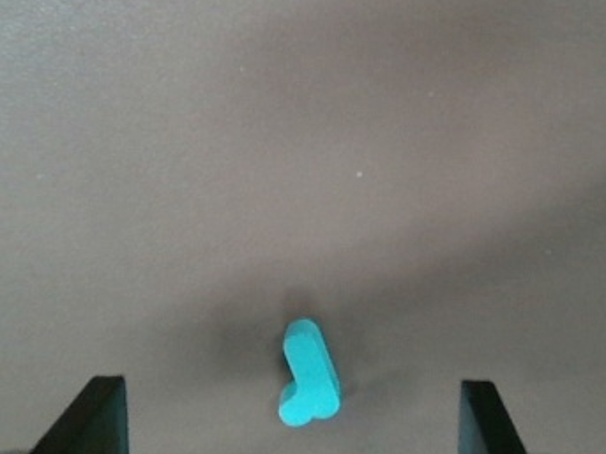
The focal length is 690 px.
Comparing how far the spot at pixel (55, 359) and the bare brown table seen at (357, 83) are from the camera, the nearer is the bare brown table seen at (357, 83).
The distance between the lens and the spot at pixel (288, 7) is 15.4 cm.
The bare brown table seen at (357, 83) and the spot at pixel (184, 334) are 8.0 cm apart.
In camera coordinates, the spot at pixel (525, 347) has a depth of 17.9 cm.
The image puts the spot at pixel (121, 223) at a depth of 17.6 cm.
